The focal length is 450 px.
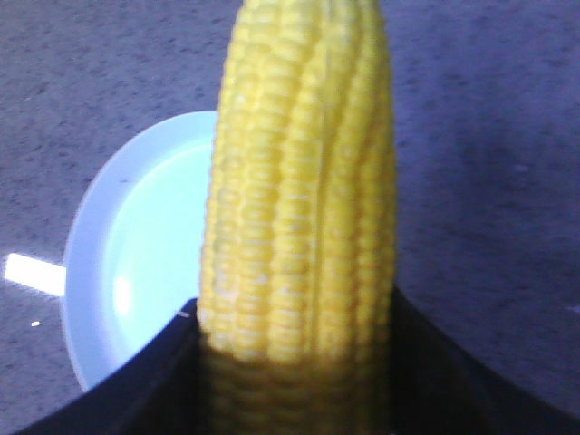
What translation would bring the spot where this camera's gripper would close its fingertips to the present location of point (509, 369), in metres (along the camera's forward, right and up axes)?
(0.066, 0.087, -0.034)

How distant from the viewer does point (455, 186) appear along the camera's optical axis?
0.20 meters

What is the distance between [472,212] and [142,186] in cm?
18.8

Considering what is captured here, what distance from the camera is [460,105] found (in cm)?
21.1

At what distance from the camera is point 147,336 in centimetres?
25.8

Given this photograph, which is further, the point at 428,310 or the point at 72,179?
the point at 72,179

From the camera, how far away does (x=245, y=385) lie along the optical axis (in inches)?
2.92

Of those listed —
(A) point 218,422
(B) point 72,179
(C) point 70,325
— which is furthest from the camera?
(B) point 72,179

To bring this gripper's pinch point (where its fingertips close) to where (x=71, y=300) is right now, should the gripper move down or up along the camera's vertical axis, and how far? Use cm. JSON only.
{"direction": "down", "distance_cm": 2.3}

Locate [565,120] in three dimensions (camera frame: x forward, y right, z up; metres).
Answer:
(0.192, 0.119, 0.037)

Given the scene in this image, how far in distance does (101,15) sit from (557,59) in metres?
0.30

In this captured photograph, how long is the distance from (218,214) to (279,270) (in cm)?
1.9

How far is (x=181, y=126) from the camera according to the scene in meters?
0.26

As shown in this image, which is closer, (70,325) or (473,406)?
(473,406)

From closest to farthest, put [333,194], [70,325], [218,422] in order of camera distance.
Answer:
[218,422] < [333,194] < [70,325]

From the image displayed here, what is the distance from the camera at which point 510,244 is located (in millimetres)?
191

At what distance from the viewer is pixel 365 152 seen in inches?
3.74

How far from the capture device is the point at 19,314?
12.14 inches

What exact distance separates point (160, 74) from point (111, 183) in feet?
0.26

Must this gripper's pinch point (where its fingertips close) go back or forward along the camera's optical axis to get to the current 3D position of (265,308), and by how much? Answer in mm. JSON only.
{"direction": "back", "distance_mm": 29}

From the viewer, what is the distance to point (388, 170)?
0.330 ft

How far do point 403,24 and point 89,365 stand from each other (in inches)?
9.92

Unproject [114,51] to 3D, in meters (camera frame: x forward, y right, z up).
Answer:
(0.316, -0.121, 0.109)

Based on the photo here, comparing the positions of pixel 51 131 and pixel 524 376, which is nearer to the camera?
pixel 524 376

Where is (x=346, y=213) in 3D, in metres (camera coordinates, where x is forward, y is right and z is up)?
(0.091, 0.012, -0.001)

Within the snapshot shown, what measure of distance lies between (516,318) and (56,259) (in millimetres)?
275

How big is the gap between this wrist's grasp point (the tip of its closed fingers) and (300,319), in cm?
3.2
